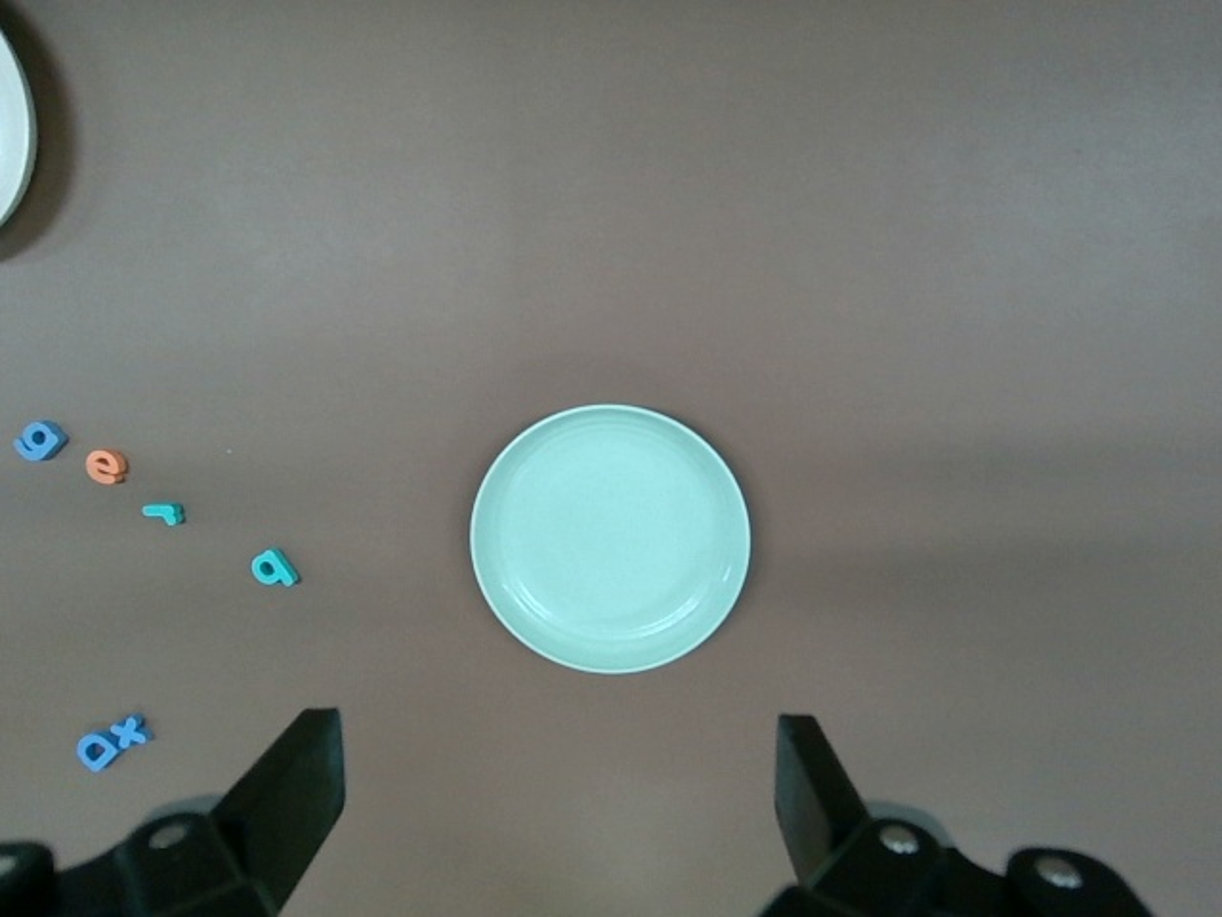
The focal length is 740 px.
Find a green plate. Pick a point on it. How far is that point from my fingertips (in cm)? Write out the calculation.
Where the fingertips would meet: pixel (566, 730), depth ~ 16.4 cm
Green plate: pixel (611, 537), depth ~ 54.3 cm
Forward = object depth - fingertip depth = 54.3 - 16.4 = 37.9 cm
Right of the fingertips ~ 0.8 cm
Down from the fingertips ~ -0.4 cm
Distance = sqrt(forward**2 + right**2 + down**2) = sqrt(37.9**2 + 0.8**2 + (-0.4)**2) = 37.9 cm
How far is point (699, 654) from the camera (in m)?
0.56
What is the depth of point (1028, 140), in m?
0.48
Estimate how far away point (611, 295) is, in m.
0.51
